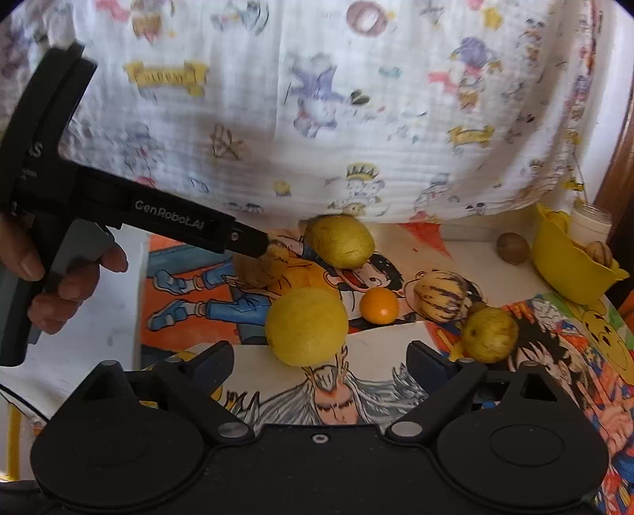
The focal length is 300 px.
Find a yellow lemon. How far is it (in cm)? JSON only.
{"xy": [307, 322], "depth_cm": 18.8}
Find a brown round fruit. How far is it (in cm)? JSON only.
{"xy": [511, 247], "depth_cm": 40.4}
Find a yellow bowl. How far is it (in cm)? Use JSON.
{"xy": [562, 263], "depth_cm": 34.5}
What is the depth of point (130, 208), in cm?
10.3
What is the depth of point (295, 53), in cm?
18.5
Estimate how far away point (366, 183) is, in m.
0.281
